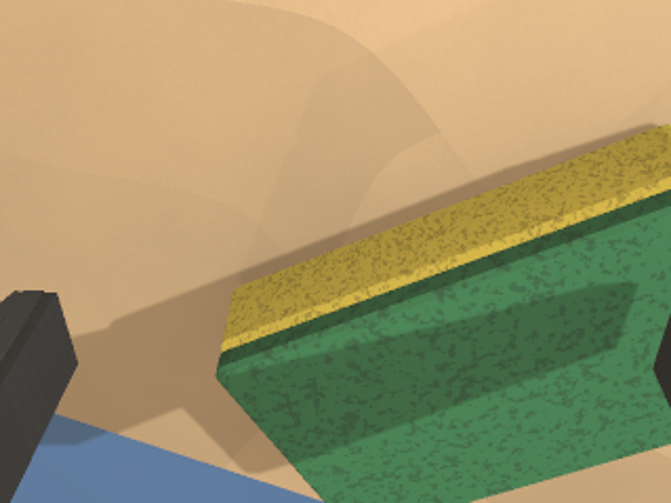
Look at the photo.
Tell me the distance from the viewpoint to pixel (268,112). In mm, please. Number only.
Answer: 127
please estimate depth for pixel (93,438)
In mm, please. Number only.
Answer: 189
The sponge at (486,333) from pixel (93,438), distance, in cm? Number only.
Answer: 11.4
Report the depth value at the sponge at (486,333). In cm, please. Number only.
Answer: 12.6
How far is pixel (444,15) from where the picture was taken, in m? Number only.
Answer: 0.115
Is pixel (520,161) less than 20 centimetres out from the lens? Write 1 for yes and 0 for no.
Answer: 1
